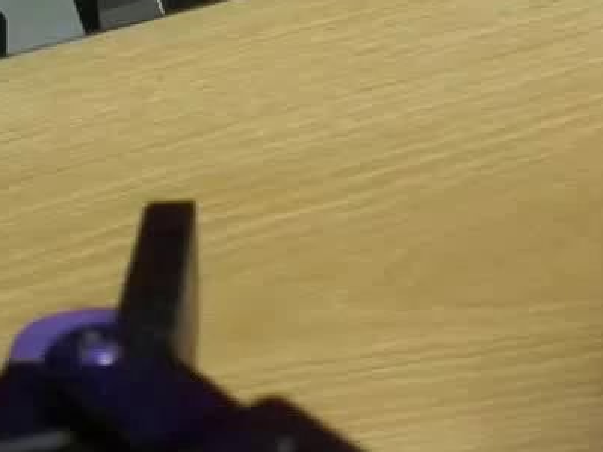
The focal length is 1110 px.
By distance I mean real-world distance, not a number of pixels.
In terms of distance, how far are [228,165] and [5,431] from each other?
391 millimetres

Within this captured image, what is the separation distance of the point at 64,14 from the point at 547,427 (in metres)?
0.94

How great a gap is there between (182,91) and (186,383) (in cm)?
39.3

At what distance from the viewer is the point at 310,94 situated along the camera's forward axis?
0.49 m

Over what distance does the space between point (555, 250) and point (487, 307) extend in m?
0.04

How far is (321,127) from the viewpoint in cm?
49.1

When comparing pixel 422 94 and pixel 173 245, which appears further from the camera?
pixel 422 94

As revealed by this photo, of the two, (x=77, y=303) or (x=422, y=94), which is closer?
(x=422, y=94)

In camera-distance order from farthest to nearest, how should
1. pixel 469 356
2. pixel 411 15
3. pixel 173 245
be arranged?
pixel 469 356, pixel 411 15, pixel 173 245

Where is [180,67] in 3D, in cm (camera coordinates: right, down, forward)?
(-5.4, -7.1, 49.2)

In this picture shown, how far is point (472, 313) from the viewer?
1.669 feet

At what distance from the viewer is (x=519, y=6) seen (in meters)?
0.46

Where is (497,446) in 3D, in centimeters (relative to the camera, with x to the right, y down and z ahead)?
(9.1, 10.1, 52.8)

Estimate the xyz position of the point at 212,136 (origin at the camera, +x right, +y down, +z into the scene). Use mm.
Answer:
(-40, -41, 499)

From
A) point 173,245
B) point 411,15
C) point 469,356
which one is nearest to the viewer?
point 173,245

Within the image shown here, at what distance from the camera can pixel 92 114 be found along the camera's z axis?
1.656 feet

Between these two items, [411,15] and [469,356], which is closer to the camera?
[411,15]

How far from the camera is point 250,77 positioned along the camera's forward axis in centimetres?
48.9

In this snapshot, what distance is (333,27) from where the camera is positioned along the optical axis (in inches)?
18.77

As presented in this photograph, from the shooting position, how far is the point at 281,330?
524 millimetres

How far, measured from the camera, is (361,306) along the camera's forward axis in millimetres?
515

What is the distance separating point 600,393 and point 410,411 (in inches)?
3.42

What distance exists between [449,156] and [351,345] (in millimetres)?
101
